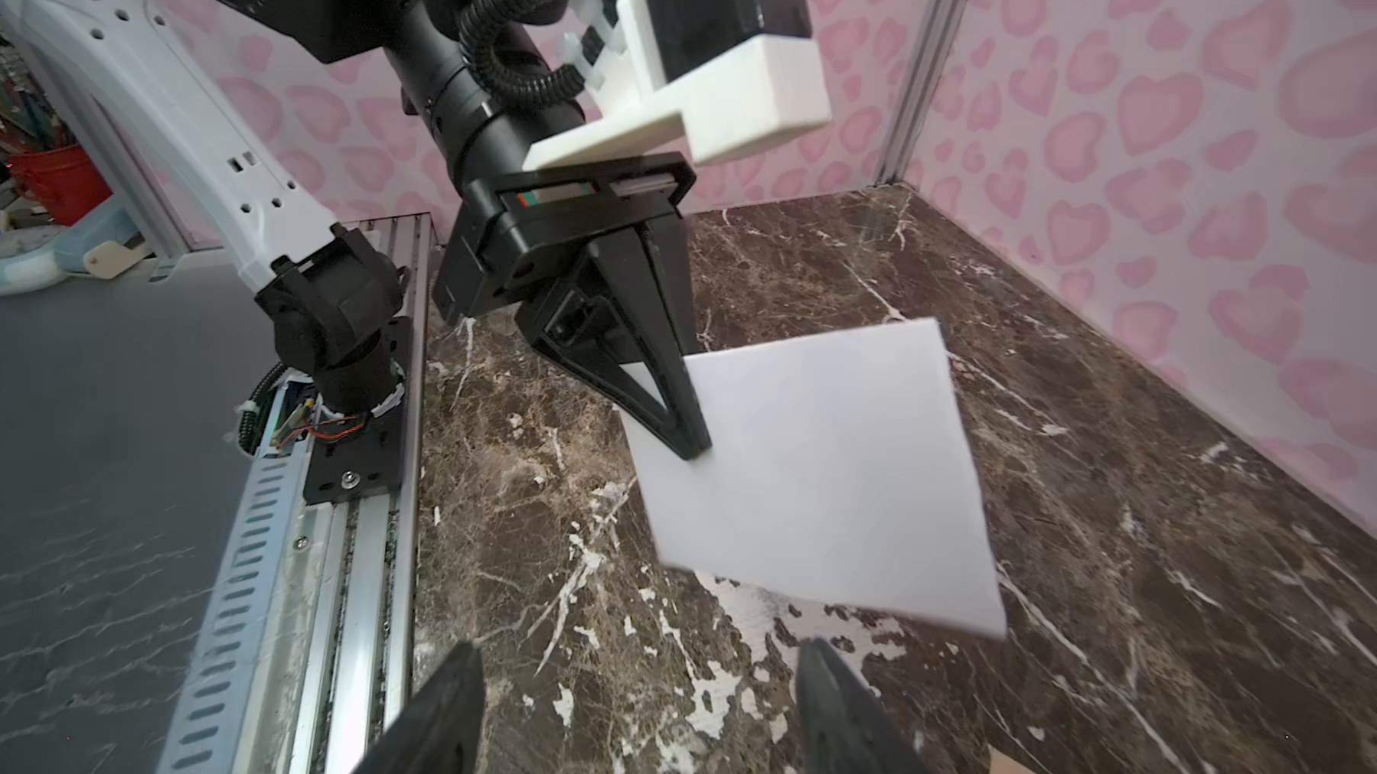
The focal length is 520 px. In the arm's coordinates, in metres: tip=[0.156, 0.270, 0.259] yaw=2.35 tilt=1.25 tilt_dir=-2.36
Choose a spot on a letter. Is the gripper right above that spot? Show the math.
Letter: at (823, 478)
Going straight down, the gripper lands: below the image
Offset right in the image ~ 0.058 m
Offset up in the image ~ 0.051 m
Image right, in the arm's axes = (cos(yaw), sin(yaw)) = (cos(2.35), sin(2.35)) = (-0.703, 0.711)
Image up, in the arm's axes = (-sin(yaw), cos(yaw)) = (-0.711, -0.703)
Move = offset right * image right + offset up * image up = 0.058 * (-0.703, 0.711) + 0.051 * (-0.711, -0.703) = (-0.077, 0.005) m
New position = tip + move = (0.156, 0.270) + (-0.077, 0.005) = (0.079, 0.275) m
Length of the move = sqrt((-0.077)**2 + 0.005**2) = 0.077 m
Lined up (within 0.02 m)? 0.077 >= 0.02, so no
